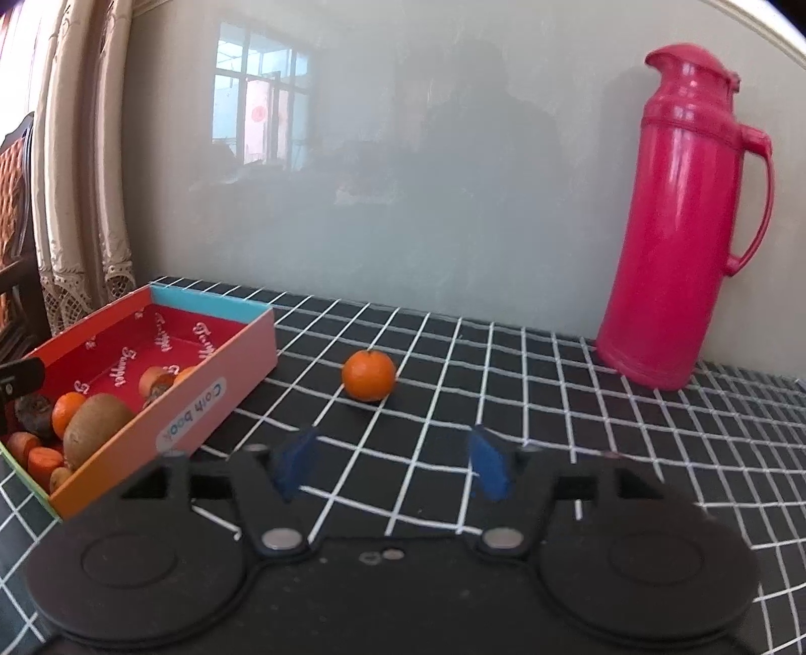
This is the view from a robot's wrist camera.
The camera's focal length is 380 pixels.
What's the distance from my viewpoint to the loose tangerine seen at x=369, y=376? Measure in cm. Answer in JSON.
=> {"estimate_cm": 28.7}
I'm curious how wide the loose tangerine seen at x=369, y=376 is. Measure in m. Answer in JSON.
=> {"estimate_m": 0.043}
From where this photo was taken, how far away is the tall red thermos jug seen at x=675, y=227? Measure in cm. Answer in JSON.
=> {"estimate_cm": 28.5}
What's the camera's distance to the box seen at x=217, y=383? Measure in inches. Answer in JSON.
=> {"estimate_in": 9.7}
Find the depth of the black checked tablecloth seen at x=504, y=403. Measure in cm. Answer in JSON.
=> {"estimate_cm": 31.3}
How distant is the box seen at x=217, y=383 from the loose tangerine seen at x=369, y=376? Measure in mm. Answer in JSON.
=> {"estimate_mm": 115}
